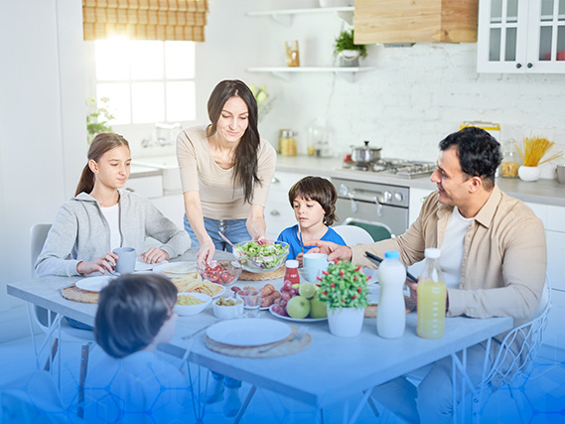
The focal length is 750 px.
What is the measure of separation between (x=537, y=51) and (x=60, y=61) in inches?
98.1

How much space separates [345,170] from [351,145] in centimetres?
65

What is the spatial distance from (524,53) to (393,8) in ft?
2.78

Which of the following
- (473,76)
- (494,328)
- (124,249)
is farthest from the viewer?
(473,76)

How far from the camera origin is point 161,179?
15.1ft

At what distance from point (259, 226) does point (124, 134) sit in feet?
7.87

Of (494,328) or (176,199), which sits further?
(176,199)

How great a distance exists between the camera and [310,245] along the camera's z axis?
9.18 feet

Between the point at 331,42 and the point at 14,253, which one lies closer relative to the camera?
the point at 14,253

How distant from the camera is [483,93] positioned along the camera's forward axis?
4.54 metres

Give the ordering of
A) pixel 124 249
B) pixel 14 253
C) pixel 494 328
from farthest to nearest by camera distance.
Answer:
1. pixel 14 253
2. pixel 124 249
3. pixel 494 328

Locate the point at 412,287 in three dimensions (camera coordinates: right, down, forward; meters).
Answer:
(0.35, 0.21, 2.05)

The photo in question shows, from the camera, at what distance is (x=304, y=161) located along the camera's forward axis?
16.8 ft

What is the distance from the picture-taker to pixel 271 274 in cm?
249

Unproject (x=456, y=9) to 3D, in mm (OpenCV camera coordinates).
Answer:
(982, -1145, 4257)

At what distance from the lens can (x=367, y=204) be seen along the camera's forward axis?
14.6 ft

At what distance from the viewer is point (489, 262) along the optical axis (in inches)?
90.6

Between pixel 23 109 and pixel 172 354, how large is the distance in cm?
232

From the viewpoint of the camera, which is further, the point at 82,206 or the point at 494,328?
the point at 82,206

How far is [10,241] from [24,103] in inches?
27.8

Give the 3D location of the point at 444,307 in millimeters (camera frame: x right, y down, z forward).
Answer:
(410, 242, 1909)

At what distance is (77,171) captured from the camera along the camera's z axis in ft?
13.3

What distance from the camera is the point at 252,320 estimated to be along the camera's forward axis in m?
2.02
